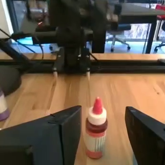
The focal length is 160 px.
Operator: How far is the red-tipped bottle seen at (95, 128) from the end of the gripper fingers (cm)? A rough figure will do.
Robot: It's 12 cm.
